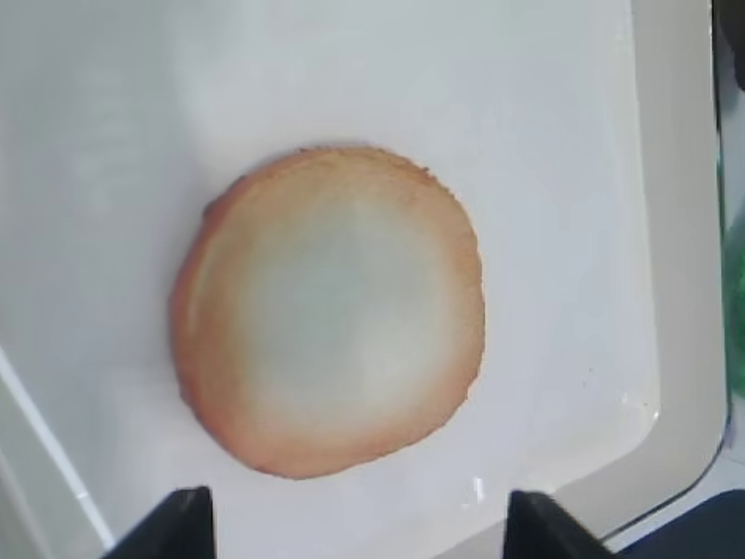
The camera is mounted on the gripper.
Question: How far in the gripper's pointing direction does the white tray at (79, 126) lie beyond the fingertips? Answer in a sentence.
Answer: Along the gripper's pointing direction, the white tray lies ahead of the fingertips by 9.4 centimetres.

Question: Is the white tray located on the left relative to the gripper in this image? Yes or no?
Answer: yes

Question: Along the hand's up/down axis, how far is the white tray from the gripper's pointing line? Answer in a sentence.
Answer: Relative to where the jaws point in the wrist view, the white tray is 5.0 centimetres up.

